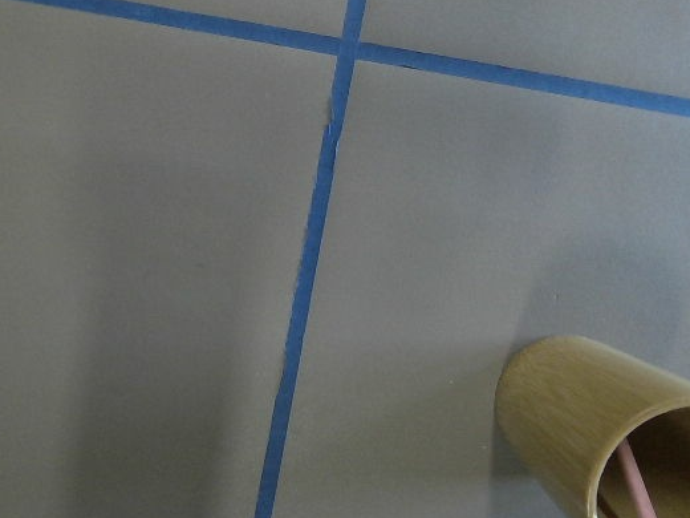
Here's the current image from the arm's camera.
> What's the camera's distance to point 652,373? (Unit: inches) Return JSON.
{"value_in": 10.9}
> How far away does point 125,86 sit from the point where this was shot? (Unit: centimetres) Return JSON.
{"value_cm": 34.8}
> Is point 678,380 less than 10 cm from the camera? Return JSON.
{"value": false}
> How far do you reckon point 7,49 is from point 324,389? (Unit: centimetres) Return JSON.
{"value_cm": 27.1}
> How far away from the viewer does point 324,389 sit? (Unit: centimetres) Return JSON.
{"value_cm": 36.3}
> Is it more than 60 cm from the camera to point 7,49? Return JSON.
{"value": false}
